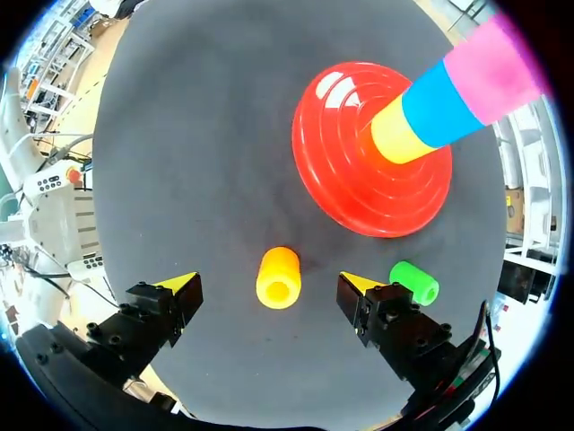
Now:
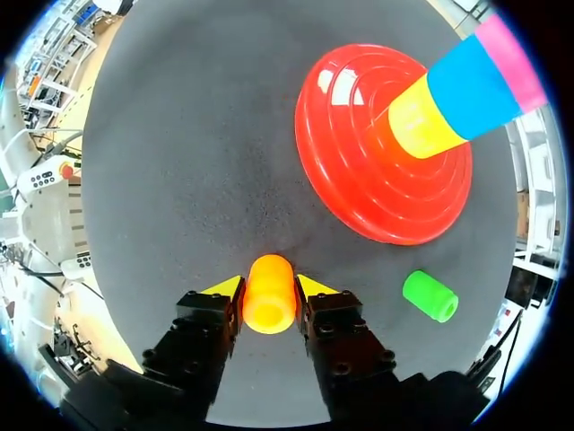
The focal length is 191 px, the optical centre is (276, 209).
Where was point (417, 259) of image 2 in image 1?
[401, 251]
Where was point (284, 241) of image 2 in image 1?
[283, 236]
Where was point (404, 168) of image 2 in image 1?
[384, 172]
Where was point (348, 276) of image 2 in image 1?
[339, 265]
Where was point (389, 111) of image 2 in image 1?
[372, 124]
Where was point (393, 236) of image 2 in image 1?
[377, 230]
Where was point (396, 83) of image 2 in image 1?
[381, 96]
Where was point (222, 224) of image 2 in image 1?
[229, 221]
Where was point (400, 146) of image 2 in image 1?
[380, 154]
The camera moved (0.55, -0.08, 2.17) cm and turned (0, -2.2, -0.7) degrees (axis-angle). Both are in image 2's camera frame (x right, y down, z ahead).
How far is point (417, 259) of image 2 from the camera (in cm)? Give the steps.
In image 1: (401, 251)
Lens distortion: too large to triangulate
Depth by eye ~ 12.2 cm
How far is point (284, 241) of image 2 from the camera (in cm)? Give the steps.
In image 1: (283, 236)
Lens distortion: small
With the camera's turn undone = (283, 236) rotated by (0, 2.2, 0.7) degrees = (290, 236)
Parallax in x = 290 - 284 = 6 px, too small to triangulate
Depth by eye ~ 13.0 cm
